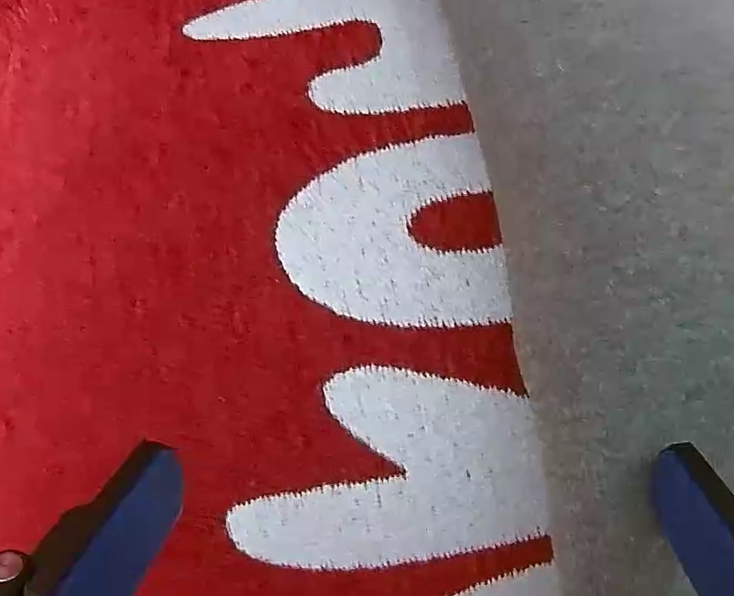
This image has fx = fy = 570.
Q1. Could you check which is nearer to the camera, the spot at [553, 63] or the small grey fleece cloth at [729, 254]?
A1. Looking at the spot at [553, 63] and the small grey fleece cloth at [729, 254], the camera sits closer to the small grey fleece cloth at [729, 254].

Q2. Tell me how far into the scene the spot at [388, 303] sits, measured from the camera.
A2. The distance between the lens and the spot at [388, 303] is 16.7 cm.

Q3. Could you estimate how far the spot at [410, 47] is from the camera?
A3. The distance between the lens and the spot at [410, 47] is 18.8 cm.

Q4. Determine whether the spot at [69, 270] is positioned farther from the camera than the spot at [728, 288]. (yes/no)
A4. Yes.

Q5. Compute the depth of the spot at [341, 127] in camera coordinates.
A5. The spot at [341, 127] is at a depth of 18.4 cm.

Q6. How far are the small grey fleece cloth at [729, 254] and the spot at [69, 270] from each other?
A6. The actual distance between the small grey fleece cloth at [729, 254] and the spot at [69, 270] is close to 20.9 cm.

